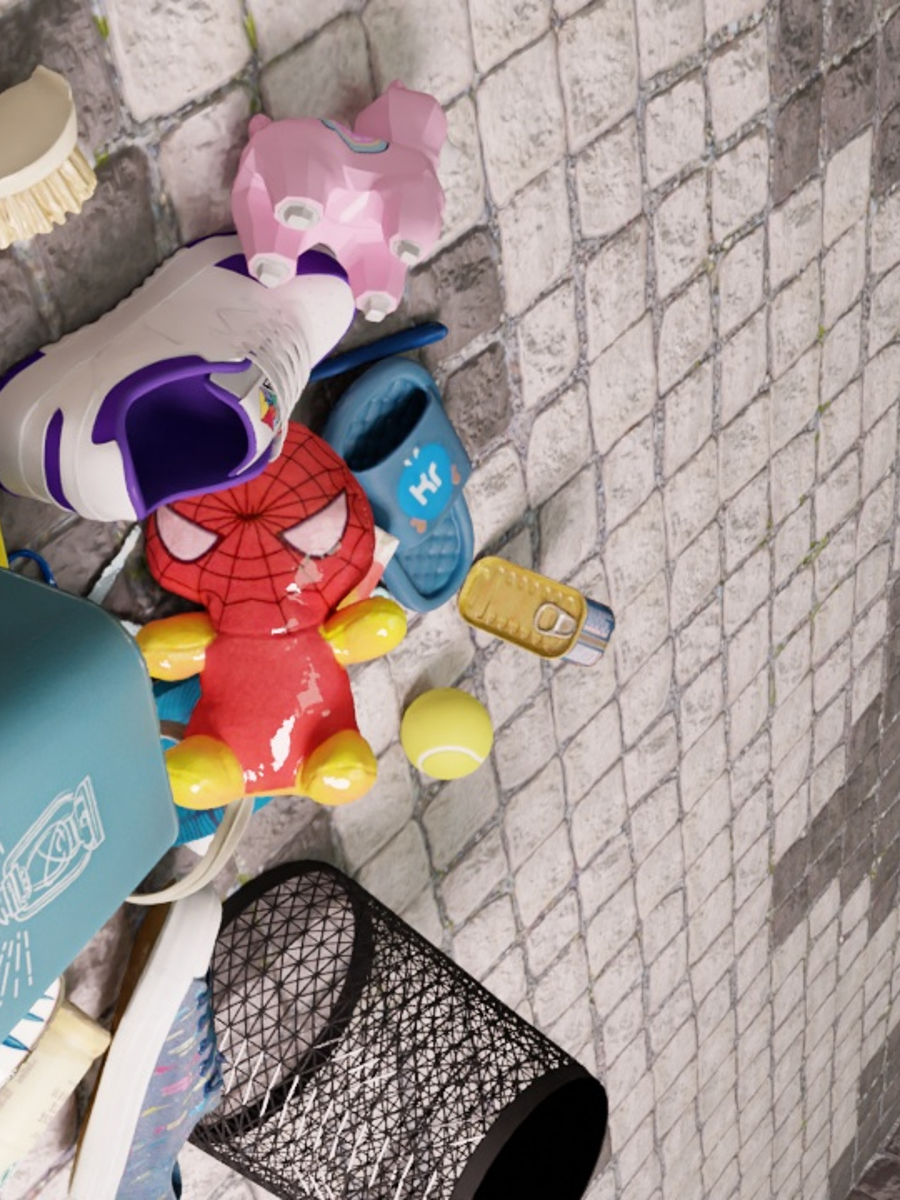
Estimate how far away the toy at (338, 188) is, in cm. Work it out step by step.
Edge pixels: (382, 93), (382, 319)
Physical span parallel to the image plane ~ 12.0 cm
Apparent span = 319 - 93 = 226 px
Focal length ~ 1530 px
Depth = focal length * physical span / apparent span = 1530 * 12.0 / 226 = 81.2 cm
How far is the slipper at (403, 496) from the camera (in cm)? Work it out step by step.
Edge pixels: (364, 370), (457, 593)
Physical span parallel to the image plane ~ 15.4 cm
Apparent span = sqrt((457 - 364)**2 + (593 - 370)**2) = 242 px
Depth = focal length * physical span / apparent span = 1530 * 15.4 / 242 = 97.4 cm
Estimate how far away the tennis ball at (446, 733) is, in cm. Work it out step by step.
Edge pixels: (399, 733), (493, 733)
Physical span parallel to the image plane ~ 6.7 cm
Apparent span = 493 - 399 = 94 px
Depth = focal length * physical span / apparent span = 1530 * 6.7 / 94 = 109.1 cm
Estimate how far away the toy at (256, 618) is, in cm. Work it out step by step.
Edge pixels: (292, 422), (290, 795)
Physical span parallel to the image plane ~ 20.5 cm
Apparent span = sqrt((292 - 290)**2 + (795 - 422)**2) = 373 px
Depth = focal length * physical span / apparent span = 1530 * 20.5 / 373 = 84.1 cm
